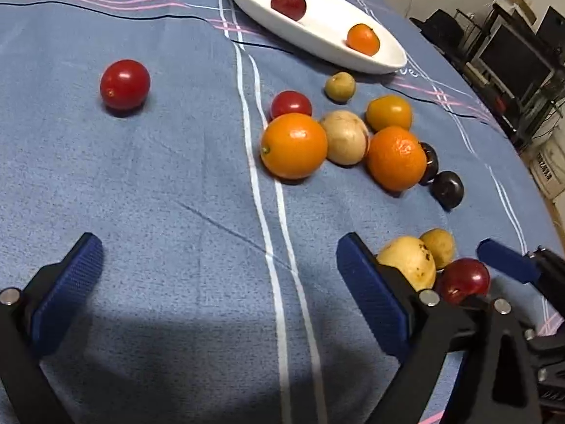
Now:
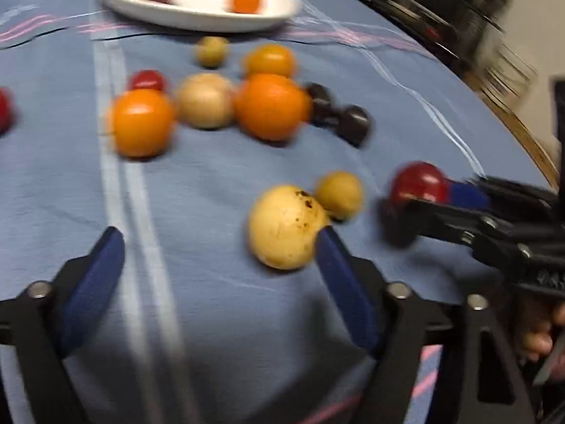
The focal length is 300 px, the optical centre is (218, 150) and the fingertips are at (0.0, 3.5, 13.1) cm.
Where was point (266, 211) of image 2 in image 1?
[393, 257]
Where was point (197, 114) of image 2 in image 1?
[340, 150]
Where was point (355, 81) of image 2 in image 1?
[445, 144]
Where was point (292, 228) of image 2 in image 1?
[413, 275]
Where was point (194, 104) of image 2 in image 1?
[343, 141]
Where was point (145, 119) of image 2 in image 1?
[305, 145]
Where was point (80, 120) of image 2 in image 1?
[218, 121]
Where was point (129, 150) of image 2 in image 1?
[281, 170]
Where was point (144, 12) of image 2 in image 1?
[277, 25]
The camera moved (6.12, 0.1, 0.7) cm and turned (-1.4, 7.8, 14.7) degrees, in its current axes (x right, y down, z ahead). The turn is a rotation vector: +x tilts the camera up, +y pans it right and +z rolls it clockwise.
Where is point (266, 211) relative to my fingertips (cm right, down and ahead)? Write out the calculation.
Same point in image 1: (393, 257)
Lens distortion: too large to triangulate
Estimated depth ≈ 12.2 cm
Right of the camera = (x - centre x) * depth / focal length = (266 - 218) * 12.2 / 300 = 2.0 cm
Down from the camera = (y - centre y) * depth / focal length = (211 - 150) * 12.2 / 300 = 2.5 cm
Offset = (right, down, depth) - fingertips = (2.0, 2.5, 12.2) - (0.0, 3.5, 13.1) = (2.0, -1.0, -0.9) cm
Is that point where the fingertips would close? maybe
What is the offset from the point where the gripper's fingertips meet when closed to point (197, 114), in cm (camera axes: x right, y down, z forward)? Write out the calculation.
Same point in image 1: (340, 150)
Lens distortion: small
With the camera's turn undone = (340, 150) rotated by (1.4, -7.8, -14.7) degrees = (291, 118)
Disparity in x = 291 - 197 = 94 px
Pixels from centre = 291 - 218 = 73 px
Depth = (focal length * move right - pixels from centre * move ahead) / disparity = (300 * 6.12 - 73 * 0.7) / 94 = (1836 - 51.1) / 94 = 1784.9 / 94 = 19.0 cm
Right of the camera = (x - centre x) * depth / focal length = (197 - 218) * 19.0 / 300 = -1.3 cm
Down from the camera = (y - centre y) * depth / focal length = (114 - 150) * 19.0 / 300 = -2.3 cm
Offset = (right, down, depth) - fingertips = (-1.3, -2.3, 19.0) - (0.0, 3.5, 13.1) = (-1.3, -5.8, 5.9) cm
Is that point where the fingertips would close? no
